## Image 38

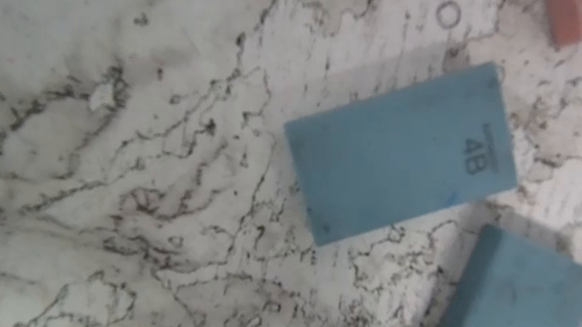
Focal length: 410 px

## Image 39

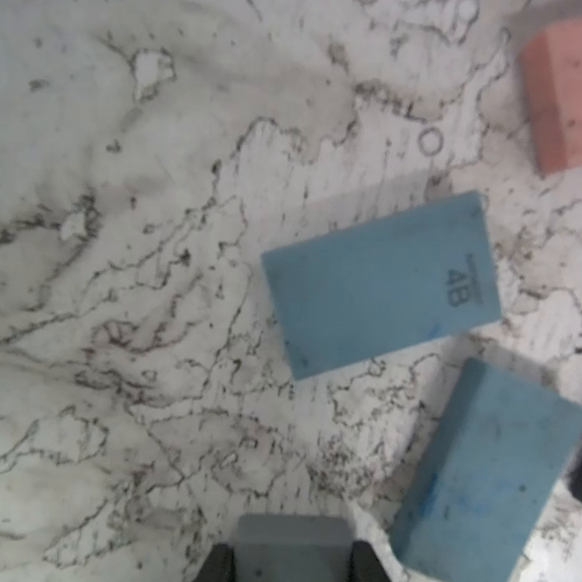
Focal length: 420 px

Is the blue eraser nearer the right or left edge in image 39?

right

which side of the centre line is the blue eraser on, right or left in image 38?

right

